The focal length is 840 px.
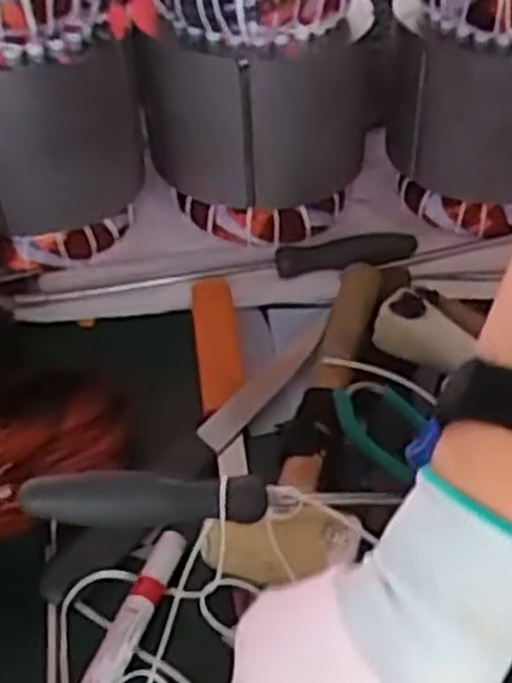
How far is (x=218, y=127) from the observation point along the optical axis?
587 millimetres

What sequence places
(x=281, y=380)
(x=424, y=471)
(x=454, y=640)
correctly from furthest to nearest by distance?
(x=281, y=380), (x=424, y=471), (x=454, y=640)

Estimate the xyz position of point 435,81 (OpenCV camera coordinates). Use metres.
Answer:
(0.124, -0.173, 0.602)

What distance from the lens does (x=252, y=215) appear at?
2.096 ft

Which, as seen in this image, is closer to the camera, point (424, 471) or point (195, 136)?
point (424, 471)

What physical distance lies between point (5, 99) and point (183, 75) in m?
0.11

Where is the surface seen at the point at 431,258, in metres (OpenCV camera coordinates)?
(0.132, -0.060, 0.632)

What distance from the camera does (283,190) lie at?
622 millimetres

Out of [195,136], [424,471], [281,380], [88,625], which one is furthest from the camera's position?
[195,136]

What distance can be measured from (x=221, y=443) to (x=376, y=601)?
223mm

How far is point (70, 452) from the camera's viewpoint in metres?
0.43

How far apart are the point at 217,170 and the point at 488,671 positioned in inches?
16.82

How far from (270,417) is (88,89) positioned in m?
0.24

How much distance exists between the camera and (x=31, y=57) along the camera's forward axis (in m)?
0.55

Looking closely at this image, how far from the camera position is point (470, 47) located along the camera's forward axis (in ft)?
1.93

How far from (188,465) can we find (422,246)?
279 millimetres

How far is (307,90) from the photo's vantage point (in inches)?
23.17

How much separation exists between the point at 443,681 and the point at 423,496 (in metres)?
0.07

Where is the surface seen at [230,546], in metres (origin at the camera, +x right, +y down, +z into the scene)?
(-0.012, 0.097, 0.391)

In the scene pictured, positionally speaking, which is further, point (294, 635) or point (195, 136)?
point (195, 136)

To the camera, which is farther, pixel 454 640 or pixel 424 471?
pixel 424 471

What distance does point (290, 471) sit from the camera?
1.455ft

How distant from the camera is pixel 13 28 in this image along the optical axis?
0.53 m
